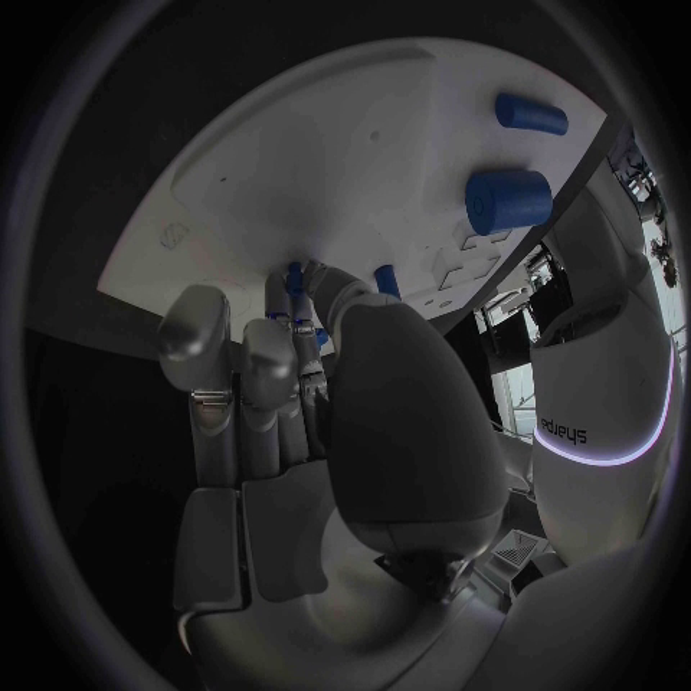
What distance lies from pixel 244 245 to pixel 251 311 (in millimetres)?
98

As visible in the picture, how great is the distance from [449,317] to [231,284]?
468 millimetres

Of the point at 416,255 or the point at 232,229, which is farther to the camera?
the point at 416,255

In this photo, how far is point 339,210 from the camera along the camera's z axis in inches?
3.56

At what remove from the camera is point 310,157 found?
0.062m

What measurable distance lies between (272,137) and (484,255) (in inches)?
7.66

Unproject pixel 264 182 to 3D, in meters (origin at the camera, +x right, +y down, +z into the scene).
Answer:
(-0.032, -0.054, 0.066)

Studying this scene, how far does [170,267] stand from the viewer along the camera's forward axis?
95mm

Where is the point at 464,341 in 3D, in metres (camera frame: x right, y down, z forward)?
(0.919, -0.017, 1.264)

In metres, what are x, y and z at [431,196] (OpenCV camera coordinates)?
(0.061, -0.079, 0.106)

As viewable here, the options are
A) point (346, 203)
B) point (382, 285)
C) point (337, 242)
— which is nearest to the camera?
point (346, 203)

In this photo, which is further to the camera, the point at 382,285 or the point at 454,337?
the point at 454,337

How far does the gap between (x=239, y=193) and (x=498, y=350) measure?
5.367 feet

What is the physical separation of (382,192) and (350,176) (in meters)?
0.020

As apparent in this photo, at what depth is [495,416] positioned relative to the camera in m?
1.067

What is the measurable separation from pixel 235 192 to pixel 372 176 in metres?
0.061

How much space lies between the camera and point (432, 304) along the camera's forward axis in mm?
281

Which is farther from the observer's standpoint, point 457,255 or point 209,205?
point 457,255

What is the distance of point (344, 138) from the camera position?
0.192ft

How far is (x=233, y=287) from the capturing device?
140 millimetres

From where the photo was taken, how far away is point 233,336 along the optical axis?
0.214m

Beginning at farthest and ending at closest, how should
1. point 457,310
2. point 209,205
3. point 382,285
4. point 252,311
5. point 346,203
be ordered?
point 457,310 → point 252,311 → point 382,285 → point 346,203 → point 209,205

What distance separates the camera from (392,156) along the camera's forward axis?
0.068m
